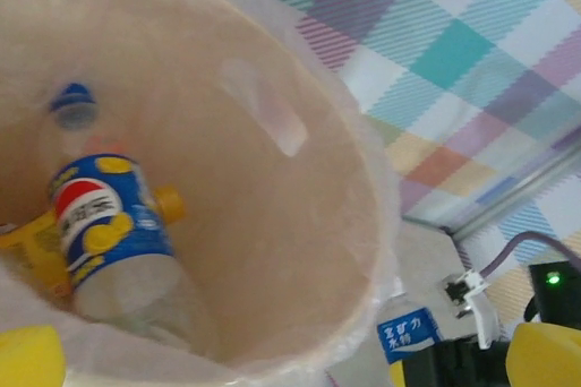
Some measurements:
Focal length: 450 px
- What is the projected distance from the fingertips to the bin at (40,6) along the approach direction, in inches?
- 8.7 in or so.
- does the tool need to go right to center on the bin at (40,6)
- No.
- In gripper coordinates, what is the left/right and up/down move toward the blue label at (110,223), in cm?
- To center the blue label at (110,223) on the tool axis, the gripper moves 9.0 cm left and 5.1 cm down.
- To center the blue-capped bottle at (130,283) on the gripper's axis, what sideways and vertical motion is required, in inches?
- Move the gripper 2.9 in left and 2.7 in down.
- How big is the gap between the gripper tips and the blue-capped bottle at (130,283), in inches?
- Approximately 5.7 in.
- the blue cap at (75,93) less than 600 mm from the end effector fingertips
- Yes.
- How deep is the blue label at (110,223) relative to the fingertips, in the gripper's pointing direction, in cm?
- It's 13.2 cm.
